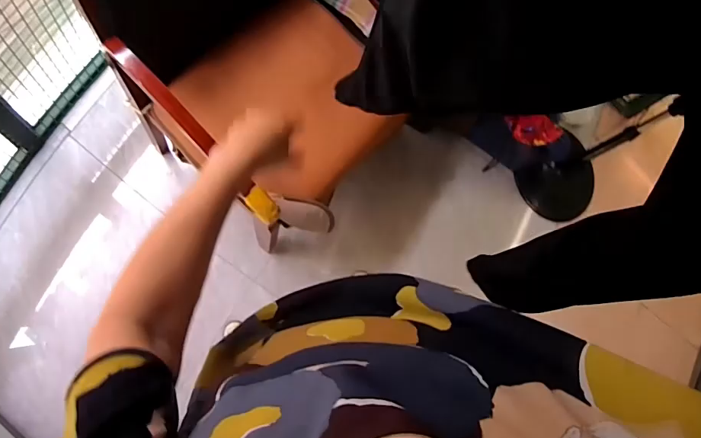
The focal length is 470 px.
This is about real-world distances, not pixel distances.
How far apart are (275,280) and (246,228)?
0.604ft

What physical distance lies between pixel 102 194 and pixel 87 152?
0.17 metres

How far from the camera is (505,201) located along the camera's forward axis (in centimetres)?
159.3

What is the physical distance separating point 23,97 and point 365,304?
3.912 feet

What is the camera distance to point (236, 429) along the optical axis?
0.775 feet

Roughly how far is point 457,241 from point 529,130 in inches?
17.24

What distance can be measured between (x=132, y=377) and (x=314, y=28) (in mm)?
974

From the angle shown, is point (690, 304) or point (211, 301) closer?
point (211, 301)

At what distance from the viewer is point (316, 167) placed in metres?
1.02

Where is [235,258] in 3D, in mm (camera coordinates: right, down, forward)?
(-340, 120, 1360)

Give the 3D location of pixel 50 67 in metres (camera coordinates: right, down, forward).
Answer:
(-0.890, -0.423, 1.124)

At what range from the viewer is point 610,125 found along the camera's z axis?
5.635 feet

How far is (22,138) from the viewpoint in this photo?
3.860ft

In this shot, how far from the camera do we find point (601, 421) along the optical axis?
24.6 cm

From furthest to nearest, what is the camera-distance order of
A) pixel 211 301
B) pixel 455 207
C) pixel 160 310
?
pixel 455 207 > pixel 211 301 > pixel 160 310

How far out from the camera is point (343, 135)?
39.90 inches

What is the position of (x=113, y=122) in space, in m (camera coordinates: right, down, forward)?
(-0.794, -0.304, 1.399)

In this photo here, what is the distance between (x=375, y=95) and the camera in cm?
60.0

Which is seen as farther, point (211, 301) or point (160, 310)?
point (211, 301)

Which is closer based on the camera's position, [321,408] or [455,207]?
[321,408]

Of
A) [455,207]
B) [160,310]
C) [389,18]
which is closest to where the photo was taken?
[160,310]

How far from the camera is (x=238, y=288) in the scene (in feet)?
4.59

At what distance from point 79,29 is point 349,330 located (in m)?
1.28
